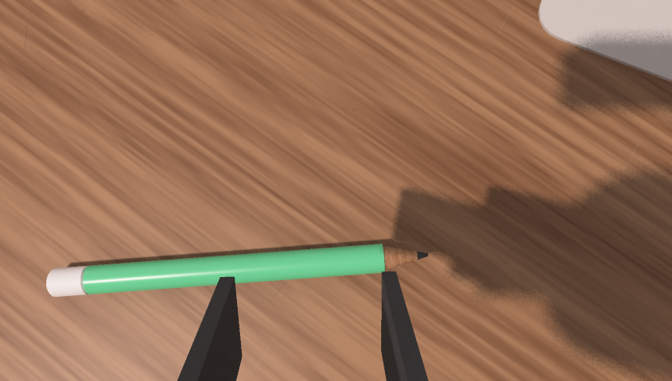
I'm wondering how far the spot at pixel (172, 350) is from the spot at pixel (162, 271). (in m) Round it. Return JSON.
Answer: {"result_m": 0.03}
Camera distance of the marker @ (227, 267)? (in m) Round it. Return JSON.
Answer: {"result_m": 0.19}
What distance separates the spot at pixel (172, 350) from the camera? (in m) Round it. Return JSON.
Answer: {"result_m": 0.20}
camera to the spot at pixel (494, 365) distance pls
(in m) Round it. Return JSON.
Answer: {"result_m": 0.20}
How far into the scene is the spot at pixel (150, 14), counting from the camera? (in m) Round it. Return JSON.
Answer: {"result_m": 0.22}
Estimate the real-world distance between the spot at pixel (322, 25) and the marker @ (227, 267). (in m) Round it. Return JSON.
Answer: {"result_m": 0.11}
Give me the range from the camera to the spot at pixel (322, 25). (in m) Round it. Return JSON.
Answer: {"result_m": 0.22}
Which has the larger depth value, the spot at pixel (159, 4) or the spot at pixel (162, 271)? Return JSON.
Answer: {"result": "spot at pixel (159, 4)"}
